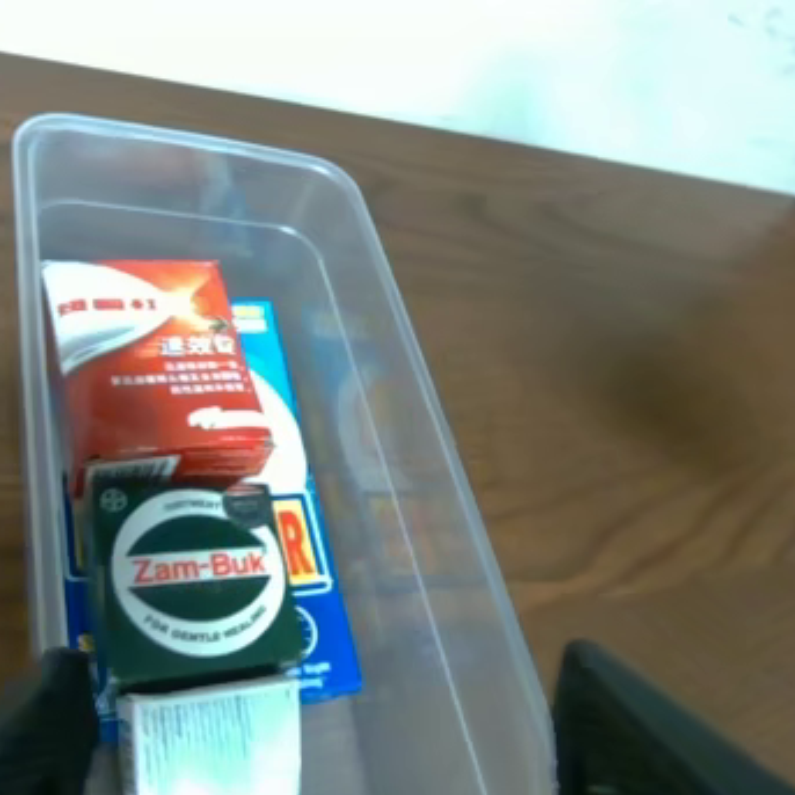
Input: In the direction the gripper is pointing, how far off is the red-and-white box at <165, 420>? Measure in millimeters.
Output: 152 millimeters.
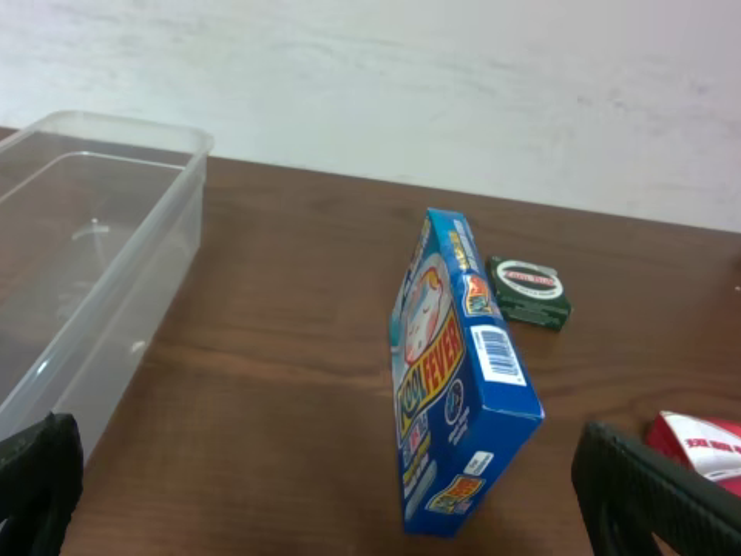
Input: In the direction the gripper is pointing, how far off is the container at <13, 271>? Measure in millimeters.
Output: 250 millimeters.
